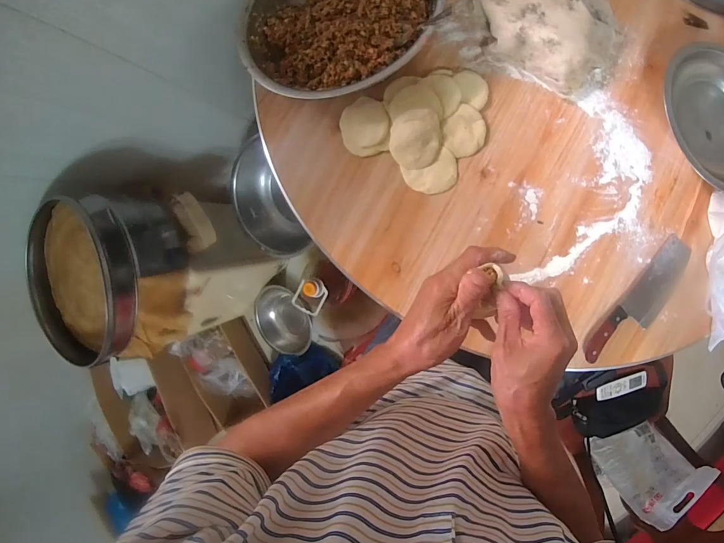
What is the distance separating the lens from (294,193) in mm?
721

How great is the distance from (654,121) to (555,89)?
8.12 inches

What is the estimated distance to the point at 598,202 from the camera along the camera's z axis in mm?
576

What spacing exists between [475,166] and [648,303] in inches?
16.09

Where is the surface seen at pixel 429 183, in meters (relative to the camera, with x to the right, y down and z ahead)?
(0.111, -0.148, 0.641)

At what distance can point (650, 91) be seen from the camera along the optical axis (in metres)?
0.52

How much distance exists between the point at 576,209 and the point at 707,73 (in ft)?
1.33

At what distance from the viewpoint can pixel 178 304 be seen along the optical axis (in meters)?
0.88

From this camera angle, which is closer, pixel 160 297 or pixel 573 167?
pixel 573 167

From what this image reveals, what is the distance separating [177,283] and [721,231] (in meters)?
1.17

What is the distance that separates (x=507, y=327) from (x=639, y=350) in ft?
1.49

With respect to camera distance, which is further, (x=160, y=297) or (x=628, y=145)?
(x=160, y=297)

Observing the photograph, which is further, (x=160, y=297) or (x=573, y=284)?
(x=160, y=297)

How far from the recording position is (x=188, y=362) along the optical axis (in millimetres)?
1459

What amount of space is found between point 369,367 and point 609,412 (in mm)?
887

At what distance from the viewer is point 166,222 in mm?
923

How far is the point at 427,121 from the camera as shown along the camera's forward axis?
60.9 cm

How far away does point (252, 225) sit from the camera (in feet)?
3.91

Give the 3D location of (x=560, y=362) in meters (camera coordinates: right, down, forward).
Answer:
(0.171, 0.083, 0.305)

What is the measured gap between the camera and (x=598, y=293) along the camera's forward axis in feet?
1.95

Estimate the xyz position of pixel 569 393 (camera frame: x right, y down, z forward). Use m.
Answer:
(0.541, 0.340, 0.906)
